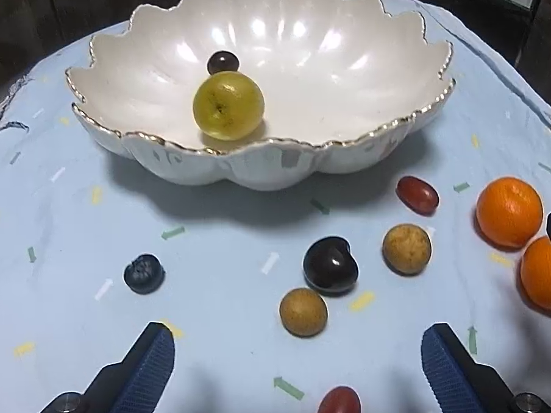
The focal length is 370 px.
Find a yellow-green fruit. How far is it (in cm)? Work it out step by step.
Position in the image: (228, 103)
Edges: (192, 105), (264, 105)
Apparent size = 264 - 192 = 72 px
Real size ≈ 4.6 cm
Depth = focal length × real size / apparent size = 370 × 4.6 / 72 = 23.6 cm
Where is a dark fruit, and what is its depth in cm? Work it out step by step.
Position in the image: (330, 268)
Edges: (318, 240), (339, 293)
Apparent size = √((339 - 318)² + (293 - 240)²) = 57 px
Real size ≈ 2.9 cm
Depth = focal length × real size / apparent size = 370 × 2.9 / 57 = 18.8 cm
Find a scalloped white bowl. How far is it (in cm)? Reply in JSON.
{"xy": [347, 76], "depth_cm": 31.1}
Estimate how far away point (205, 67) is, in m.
0.319
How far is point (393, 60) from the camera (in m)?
0.289
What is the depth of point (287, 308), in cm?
17.1
